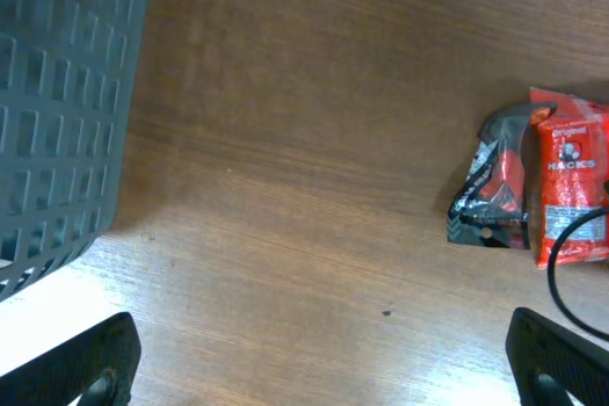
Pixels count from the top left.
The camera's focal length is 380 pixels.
The end effector points straight at the grey basket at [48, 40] after shifting 17 cm left and 6 cm up.
The distance between the lens and the grey basket is 22 cm.
